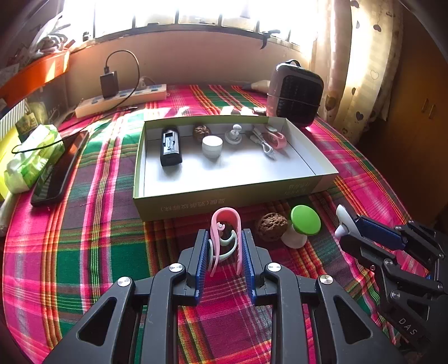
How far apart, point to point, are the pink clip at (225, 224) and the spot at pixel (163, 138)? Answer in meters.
It's about 0.148 meters.
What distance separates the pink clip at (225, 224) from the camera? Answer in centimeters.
About 13.1 centimeters from the camera.
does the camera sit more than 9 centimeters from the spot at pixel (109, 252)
Yep.
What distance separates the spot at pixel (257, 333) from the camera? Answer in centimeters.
Close to 10.1 centimeters.
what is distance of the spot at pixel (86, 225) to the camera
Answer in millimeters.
139 millimeters from the camera.
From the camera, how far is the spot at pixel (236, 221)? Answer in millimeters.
123 millimeters from the camera.
